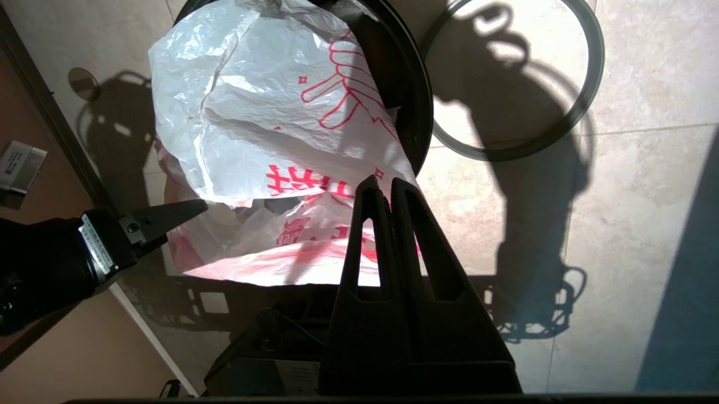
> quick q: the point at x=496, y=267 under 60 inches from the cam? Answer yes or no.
yes
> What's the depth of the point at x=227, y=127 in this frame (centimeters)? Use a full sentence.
The point at x=227, y=127 sits 26.6 centimeters from the camera.
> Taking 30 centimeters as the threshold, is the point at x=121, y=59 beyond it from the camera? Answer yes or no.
yes
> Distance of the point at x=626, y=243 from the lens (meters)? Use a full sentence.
The point at x=626, y=243 appears at a camera distance of 0.624 meters.
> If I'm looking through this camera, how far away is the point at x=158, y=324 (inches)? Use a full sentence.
Seen from the camera, the point at x=158, y=324 lies at a depth of 38.7 inches.
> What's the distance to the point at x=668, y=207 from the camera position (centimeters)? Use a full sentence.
The z-distance from the camera to the point at x=668, y=207 is 58.0 centimeters.
